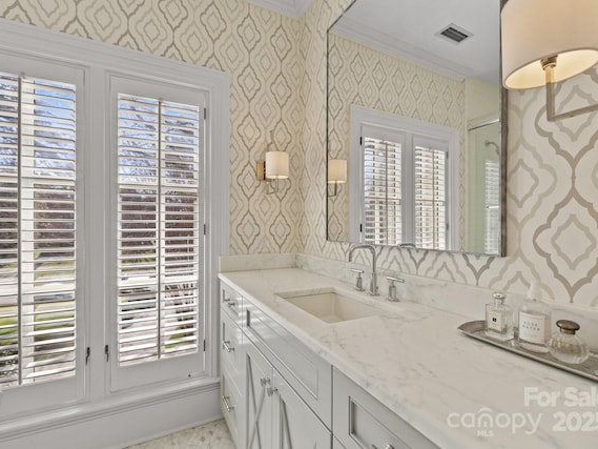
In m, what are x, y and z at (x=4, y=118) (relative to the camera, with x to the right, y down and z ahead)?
(-1.51, -0.55, 1.57)

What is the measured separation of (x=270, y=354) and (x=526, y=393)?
32.7 inches

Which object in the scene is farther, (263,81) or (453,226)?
(263,81)

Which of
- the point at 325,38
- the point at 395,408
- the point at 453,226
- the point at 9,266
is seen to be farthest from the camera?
the point at 325,38

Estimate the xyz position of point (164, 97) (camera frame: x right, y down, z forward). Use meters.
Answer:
(-0.84, -0.80, 1.92)

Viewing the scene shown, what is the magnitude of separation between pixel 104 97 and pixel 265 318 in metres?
1.58

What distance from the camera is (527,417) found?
1.78ft

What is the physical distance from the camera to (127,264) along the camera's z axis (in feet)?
5.96

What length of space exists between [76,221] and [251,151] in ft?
3.75

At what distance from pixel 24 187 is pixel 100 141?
1.44ft

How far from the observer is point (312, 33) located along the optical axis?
87.0 inches

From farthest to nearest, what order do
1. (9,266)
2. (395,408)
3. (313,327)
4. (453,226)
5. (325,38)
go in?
(325,38)
(9,266)
(453,226)
(313,327)
(395,408)

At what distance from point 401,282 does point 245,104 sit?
1.59 m

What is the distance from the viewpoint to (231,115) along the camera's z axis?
210 cm

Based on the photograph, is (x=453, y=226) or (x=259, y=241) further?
(x=259, y=241)

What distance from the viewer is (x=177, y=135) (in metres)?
1.93

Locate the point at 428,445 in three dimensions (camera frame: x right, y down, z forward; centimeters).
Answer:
(24, 41, 57)

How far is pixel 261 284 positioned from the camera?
5.44 ft

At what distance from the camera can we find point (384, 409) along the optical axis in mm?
664

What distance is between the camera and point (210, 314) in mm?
2044

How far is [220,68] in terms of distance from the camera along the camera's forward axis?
208 cm

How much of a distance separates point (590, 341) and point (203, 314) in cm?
188

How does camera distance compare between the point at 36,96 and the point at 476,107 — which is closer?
the point at 476,107
